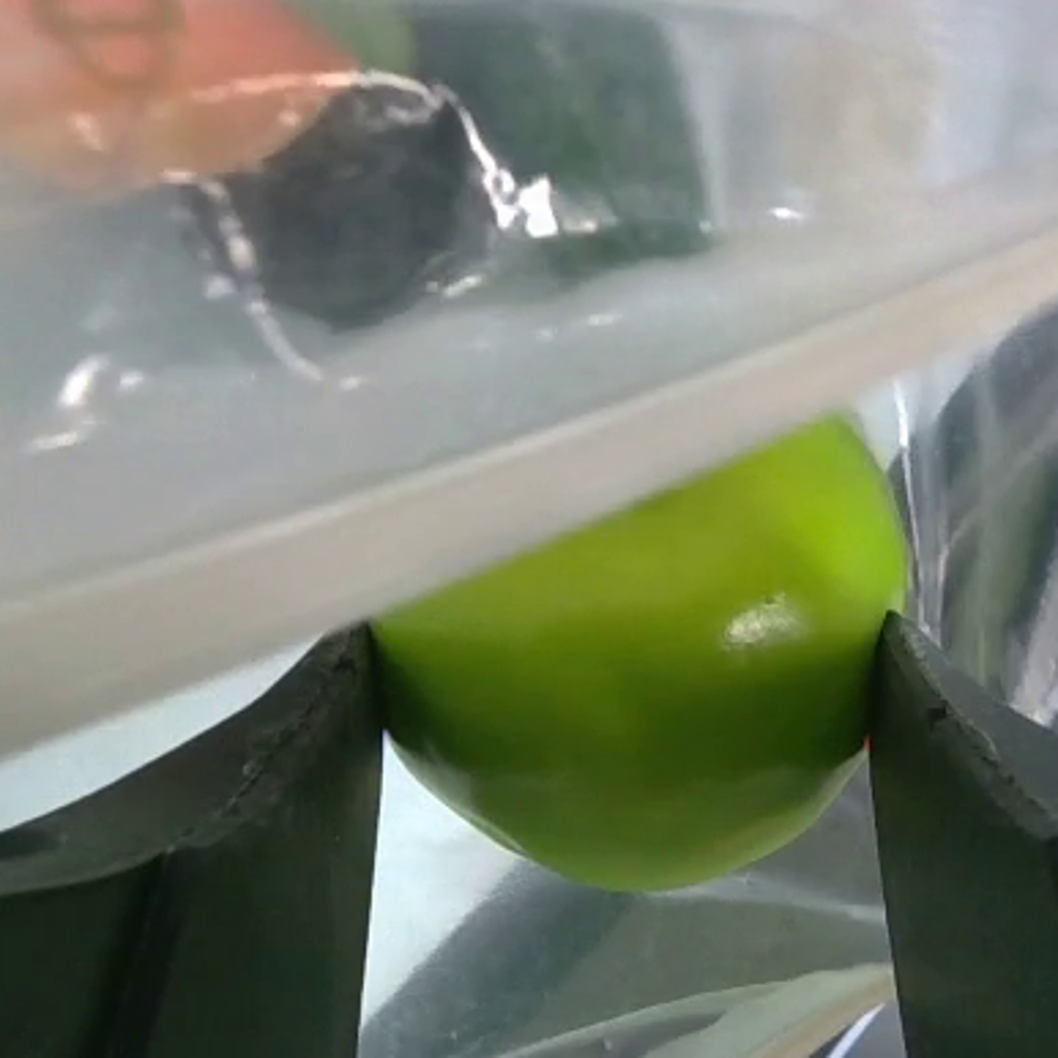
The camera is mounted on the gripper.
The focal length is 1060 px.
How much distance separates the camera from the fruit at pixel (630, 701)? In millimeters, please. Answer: 118 millimeters
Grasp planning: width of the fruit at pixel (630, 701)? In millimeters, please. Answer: 63 millimeters
